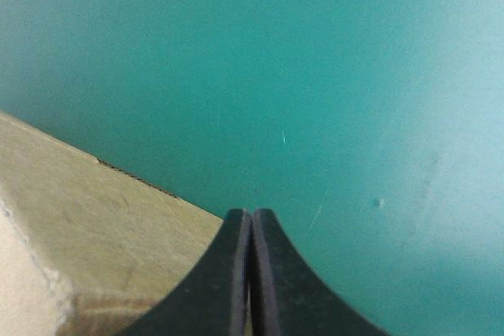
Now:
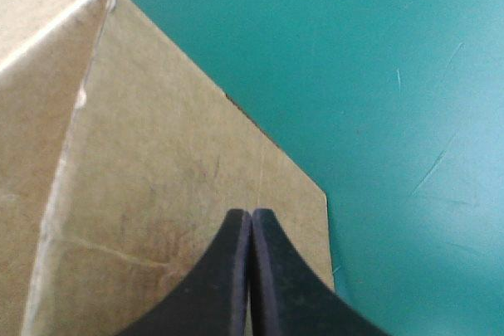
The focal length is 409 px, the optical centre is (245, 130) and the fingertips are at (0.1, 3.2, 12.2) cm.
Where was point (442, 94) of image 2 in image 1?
[320, 154]
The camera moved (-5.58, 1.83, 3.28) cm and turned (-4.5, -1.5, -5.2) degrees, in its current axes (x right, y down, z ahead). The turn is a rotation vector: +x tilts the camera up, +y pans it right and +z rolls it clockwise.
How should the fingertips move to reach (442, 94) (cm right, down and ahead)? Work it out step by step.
Same point in image 1: (320, 154)
Lens distortion: small
Corrected for the turn = (320, 154) rotated by (4.5, 1.5, 5.2) degrees = (330, 129)
Disparity in x = 330 - 442 = -112 px
Pixels from centre = 330 - 245 = 85 px
Depth = (focal length * move right - pixels from centre * move ahead) / disparity = (409 * (-5.58) - 85 * 3.28) / (-112) = (-2282.22 - 278.8) / (-112) = -2561.02 / (-112) = 22.9 cm
Right of the camera = (x - centre x) * depth / focal length = (442 - 245) * 22.9 / 409 = 11.0 cm
Down from the camera = (y - centre y) * depth / focal length = (94 - 130) * 22.9 / 409 = -2.0 cm
Offset = (right, down, depth) - fingertips = (11.0, -2.0, 22.9) - (0.1, 3.2, 12.2) = (10.9, -5.2, 10.7) cm
Would closing now pinch that exact spot? no
